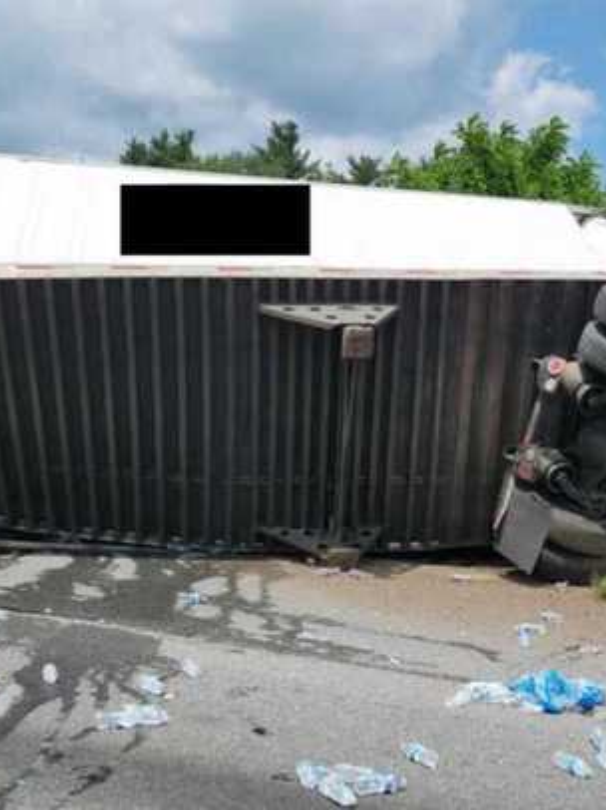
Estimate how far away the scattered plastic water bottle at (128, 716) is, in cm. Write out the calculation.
Edge pixels: (97, 720), (167, 712)
True size ≈ 24.2 cm
Size in the image = √((167 − 97)² + (720 − 712)²) = 70 px
Focal length ≈ 1010 px
Distance from the camera = focal length × true size ÷ size in the image = 1010 × 24.2 ÷ 70 = 349.2 cm
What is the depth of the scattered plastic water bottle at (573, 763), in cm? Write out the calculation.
Edge pixels: (553, 755), (594, 774)
True size ≈ 14.4 cm
Size in the image = √((594 − 553)² + (774 − 755)²) = 45 px
Distance from the camera = focal length × true size ÷ size in the image = 1010 × 14.4 ÷ 45 = 323.2 cm
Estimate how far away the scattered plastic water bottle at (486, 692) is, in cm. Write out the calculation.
Edge pixels: (447, 700), (518, 698)
True size ≈ 27.8 cm
Size in the image = √((518 − 447)² + (700 − 698)²) = 71 px
Distance from the camera = focal length × true size ÷ size in the image = 1010 × 27.8 ÷ 71 = 395.5 cm
